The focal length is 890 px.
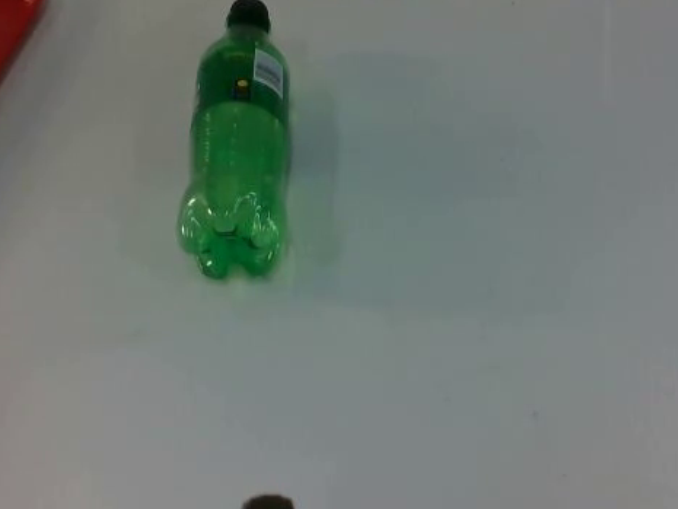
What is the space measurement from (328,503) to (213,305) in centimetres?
14.4

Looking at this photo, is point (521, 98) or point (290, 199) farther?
point (521, 98)

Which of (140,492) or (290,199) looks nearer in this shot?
(140,492)

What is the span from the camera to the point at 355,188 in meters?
0.574

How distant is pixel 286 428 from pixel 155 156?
0.237m

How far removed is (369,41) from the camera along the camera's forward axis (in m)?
0.688

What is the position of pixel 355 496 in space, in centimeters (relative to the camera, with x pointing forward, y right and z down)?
(42.0, 0.8, 11.6)

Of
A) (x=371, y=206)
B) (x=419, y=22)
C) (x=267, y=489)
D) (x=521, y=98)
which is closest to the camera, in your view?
(x=267, y=489)

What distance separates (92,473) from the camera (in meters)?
0.434

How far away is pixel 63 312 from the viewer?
507mm

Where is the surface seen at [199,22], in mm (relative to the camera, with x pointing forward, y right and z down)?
(710, -109, -180)

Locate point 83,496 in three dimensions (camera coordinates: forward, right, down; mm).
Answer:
(425, -123, 117)

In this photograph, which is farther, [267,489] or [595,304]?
[595,304]

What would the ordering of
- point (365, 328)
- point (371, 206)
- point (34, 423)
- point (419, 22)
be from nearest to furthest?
point (34, 423)
point (365, 328)
point (371, 206)
point (419, 22)

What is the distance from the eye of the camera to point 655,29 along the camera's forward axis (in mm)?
686

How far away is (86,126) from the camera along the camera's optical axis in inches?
24.60

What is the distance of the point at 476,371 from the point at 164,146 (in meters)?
0.271

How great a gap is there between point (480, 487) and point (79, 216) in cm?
30.3

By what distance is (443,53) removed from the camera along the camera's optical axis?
675 mm

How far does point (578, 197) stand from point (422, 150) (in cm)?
10.6

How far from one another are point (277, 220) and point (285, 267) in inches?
1.24

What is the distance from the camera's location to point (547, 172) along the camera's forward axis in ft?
1.900

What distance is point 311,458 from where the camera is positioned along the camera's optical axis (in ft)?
1.429
